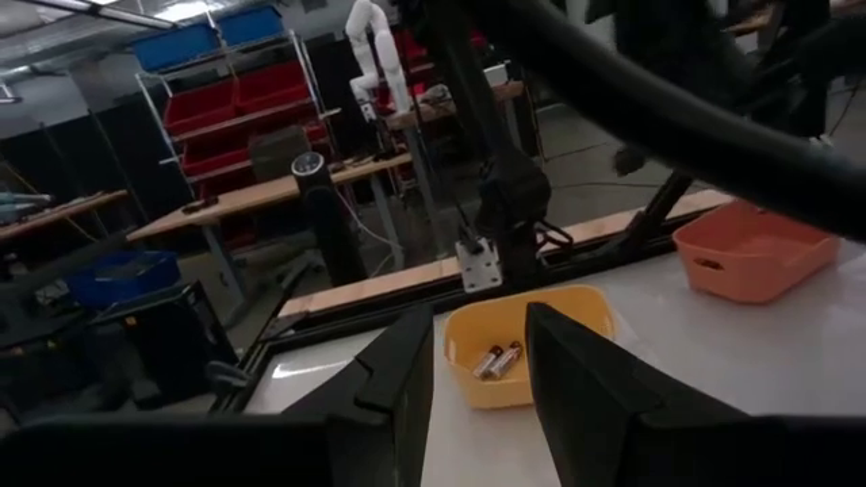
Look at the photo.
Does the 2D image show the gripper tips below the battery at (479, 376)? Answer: no
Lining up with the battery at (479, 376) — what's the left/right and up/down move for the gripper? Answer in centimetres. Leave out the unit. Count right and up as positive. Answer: 3.1, -20.7
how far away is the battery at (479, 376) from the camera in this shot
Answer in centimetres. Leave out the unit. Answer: 42.4
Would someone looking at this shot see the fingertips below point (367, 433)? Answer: no
